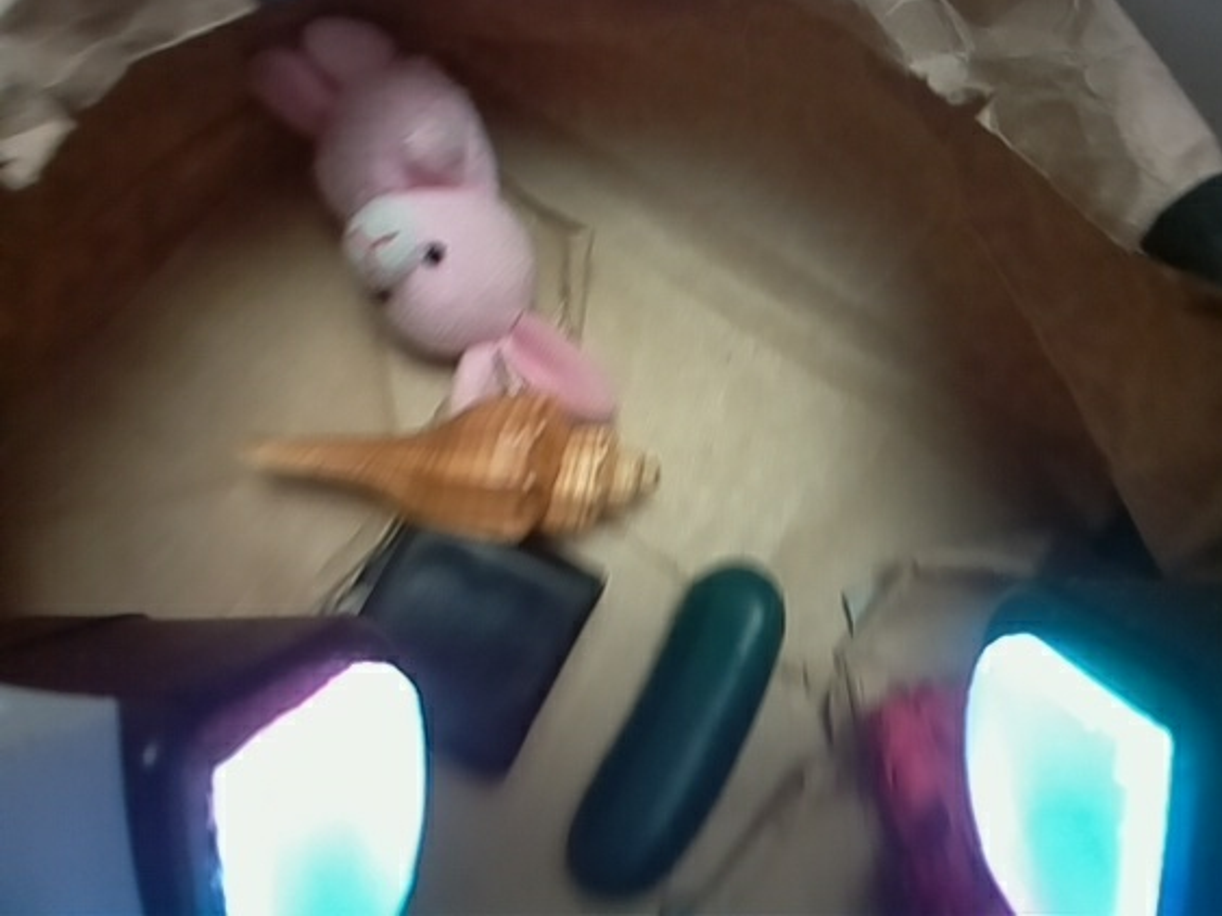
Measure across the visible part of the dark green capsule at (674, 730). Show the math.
Real size ≈ 2.4 cm
Edge pixels: (633, 710), (735, 762)
Size in pixels = √((735 - 633)² + (762 - 710)²) = 114 px
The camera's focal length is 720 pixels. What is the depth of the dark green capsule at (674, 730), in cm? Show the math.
Depth = focal length × real size / size in pixels = 720 × 2.4 / 114 = 15.2 cm
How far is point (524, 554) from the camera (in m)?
0.15
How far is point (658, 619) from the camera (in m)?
0.17
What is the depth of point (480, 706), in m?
0.14
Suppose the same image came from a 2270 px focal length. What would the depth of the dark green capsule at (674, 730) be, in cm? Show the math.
Depth = focal length × real size / size in pixels = 2270 × 2.4 / 114 = 47.8 cm
